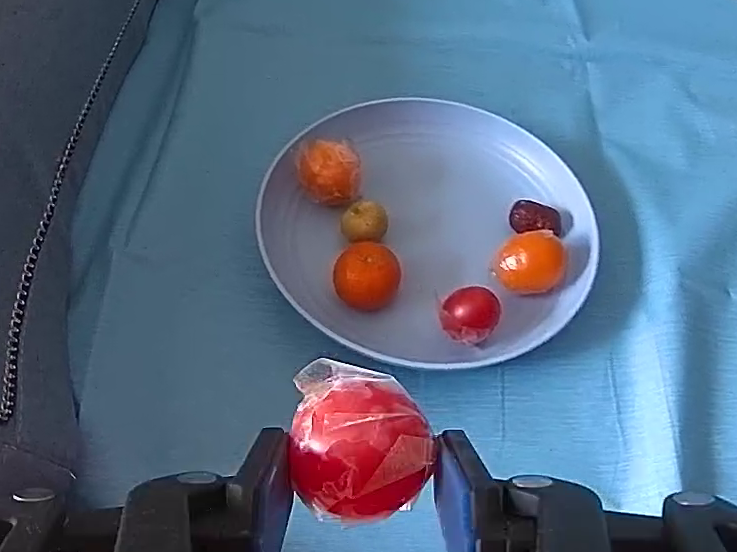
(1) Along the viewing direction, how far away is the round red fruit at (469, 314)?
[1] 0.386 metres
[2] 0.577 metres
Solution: 1
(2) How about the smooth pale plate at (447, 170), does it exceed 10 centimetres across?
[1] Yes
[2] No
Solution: 1
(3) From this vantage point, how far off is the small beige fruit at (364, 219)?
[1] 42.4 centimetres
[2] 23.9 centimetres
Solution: 1
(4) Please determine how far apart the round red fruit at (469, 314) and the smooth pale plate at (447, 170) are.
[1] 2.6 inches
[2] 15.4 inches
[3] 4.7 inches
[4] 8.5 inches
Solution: 3
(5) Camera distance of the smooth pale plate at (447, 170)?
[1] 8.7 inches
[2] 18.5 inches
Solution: 2
